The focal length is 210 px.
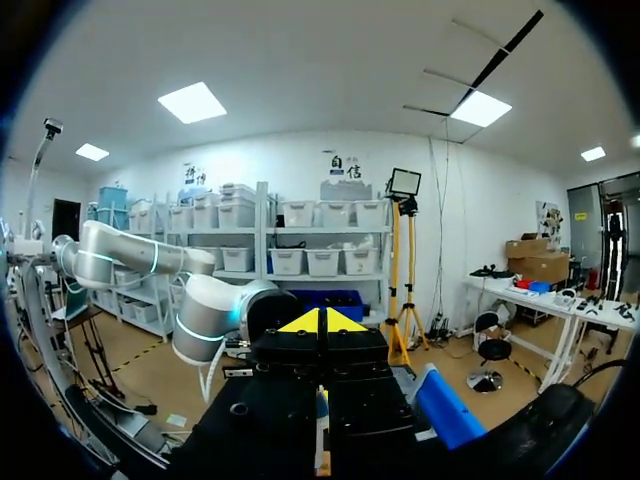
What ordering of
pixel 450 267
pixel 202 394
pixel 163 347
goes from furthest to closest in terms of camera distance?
pixel 450 267 → pixel 163 347 → pixel 202 394

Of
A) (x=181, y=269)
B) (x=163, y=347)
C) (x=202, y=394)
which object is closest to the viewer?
(x=181, y=269)

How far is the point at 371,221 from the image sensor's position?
1835 millimetres

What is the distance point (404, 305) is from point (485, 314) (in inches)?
32.41

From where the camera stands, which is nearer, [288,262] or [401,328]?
[288,262]

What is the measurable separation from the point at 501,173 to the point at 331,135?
277.4 cm

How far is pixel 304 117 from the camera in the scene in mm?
2140

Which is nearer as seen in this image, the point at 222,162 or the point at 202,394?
the point at 202,394

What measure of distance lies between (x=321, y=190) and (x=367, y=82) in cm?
129.7

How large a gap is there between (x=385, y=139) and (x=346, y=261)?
1679mm

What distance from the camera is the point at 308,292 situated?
230.0cm

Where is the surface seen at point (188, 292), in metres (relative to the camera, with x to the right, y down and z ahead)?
(-0.229, 0.100, 0.293)

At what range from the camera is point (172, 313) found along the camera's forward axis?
1.840 metres

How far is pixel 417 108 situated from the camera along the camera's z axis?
1.820m

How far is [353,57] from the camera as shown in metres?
1.182

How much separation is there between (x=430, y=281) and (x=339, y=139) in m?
2.073

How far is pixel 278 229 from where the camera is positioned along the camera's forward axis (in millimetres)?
1820

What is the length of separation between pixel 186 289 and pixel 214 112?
87.92 inches

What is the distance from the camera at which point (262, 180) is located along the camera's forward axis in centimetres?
241.0

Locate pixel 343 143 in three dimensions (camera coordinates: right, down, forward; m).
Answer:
(0.235, -1.105, 2.425)

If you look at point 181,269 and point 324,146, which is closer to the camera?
point 181,269

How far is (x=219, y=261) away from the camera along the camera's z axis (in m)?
1.943

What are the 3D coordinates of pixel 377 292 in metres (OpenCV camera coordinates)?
(0.614, 0.682, 2.325)
